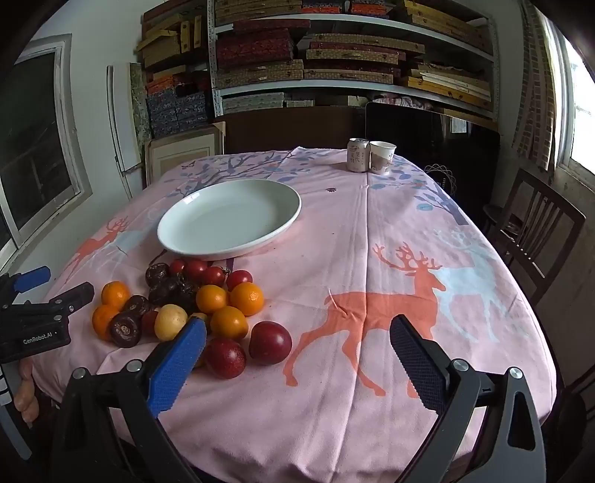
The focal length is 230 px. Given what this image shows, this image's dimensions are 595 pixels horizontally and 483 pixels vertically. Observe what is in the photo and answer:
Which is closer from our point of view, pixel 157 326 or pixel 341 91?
pixel 157 326

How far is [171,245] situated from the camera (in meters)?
0.321

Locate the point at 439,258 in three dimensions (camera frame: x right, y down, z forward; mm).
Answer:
(211, 8, 299)

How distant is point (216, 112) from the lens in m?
1.209

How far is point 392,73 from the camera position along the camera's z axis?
989mm

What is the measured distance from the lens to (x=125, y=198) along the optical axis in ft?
4.080

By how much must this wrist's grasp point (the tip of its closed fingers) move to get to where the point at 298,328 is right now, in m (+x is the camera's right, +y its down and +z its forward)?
(-0.002, 0.041, 0.099)

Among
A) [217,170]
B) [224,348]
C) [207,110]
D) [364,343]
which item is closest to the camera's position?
[224,348]

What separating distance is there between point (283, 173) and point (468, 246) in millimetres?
481

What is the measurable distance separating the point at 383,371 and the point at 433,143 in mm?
1368

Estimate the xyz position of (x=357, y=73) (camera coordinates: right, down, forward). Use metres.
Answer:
(0.340, -1.048, 0.991)

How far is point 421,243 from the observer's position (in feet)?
1.082

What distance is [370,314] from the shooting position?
9.34 inches

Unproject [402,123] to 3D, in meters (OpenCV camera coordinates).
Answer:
(0.582, -0.730, 1.046)

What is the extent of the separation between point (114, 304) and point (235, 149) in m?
1.324

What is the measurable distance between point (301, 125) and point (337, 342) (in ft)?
4.314

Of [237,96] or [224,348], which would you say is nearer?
[224,348]

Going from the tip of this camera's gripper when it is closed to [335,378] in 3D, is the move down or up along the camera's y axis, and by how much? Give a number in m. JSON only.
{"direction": "down", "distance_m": 0.073}

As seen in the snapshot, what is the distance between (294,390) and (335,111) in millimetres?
1377

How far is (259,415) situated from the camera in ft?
0.487

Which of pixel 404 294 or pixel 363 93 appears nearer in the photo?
pixel 404 294

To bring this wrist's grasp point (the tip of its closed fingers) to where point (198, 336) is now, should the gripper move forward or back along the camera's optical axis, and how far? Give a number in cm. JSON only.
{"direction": "back", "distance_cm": 3.1}

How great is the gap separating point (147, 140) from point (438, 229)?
1.864 metres

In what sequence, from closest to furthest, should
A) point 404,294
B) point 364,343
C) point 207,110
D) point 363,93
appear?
point 364,343
point 404,294
point 363,93
point 207,110

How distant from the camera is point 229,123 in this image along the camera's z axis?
48.65 inches

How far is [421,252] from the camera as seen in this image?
1.031ft

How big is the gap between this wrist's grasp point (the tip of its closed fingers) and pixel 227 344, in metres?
0.092
